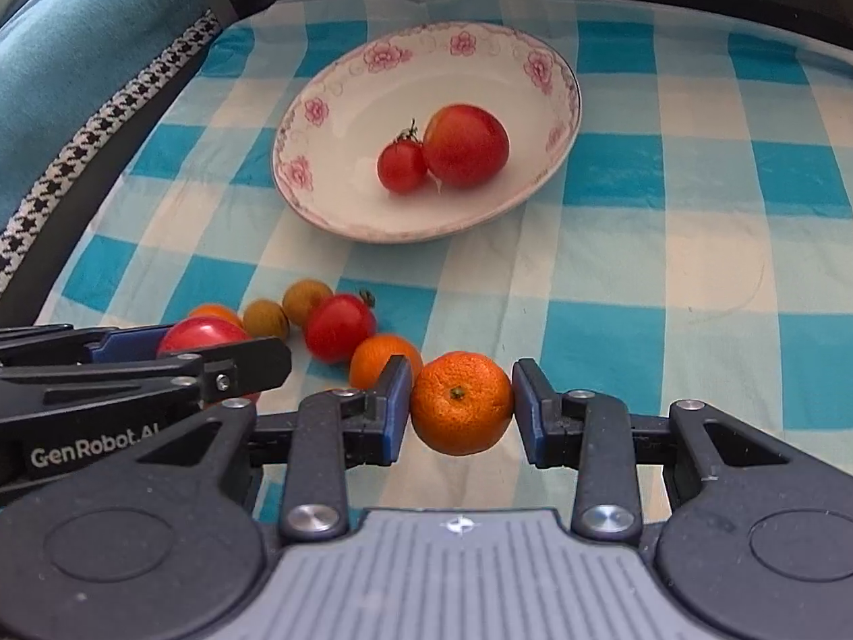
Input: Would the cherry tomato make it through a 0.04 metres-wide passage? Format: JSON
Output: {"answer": true}
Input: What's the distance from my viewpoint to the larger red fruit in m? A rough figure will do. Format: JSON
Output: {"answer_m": 0.25}
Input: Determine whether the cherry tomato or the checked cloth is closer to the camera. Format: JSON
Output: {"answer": "checked cloth"}
